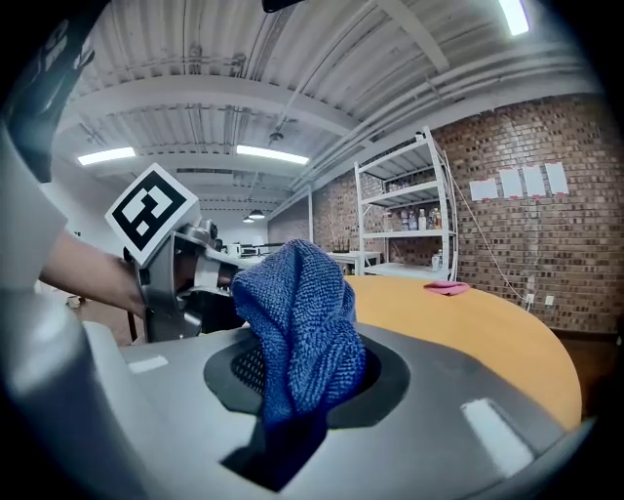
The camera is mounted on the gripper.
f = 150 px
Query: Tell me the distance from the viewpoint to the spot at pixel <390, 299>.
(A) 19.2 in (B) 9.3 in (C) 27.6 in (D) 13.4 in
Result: A
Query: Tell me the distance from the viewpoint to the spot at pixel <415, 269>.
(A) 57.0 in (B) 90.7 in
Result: A
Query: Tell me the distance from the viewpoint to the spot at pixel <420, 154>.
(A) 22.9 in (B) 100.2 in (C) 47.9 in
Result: C
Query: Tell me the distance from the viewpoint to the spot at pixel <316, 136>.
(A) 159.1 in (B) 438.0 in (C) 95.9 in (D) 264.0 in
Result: C
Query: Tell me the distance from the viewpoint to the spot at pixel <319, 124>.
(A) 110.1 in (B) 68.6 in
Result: B
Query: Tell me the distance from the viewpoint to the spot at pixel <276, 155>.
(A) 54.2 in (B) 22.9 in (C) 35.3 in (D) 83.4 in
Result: D
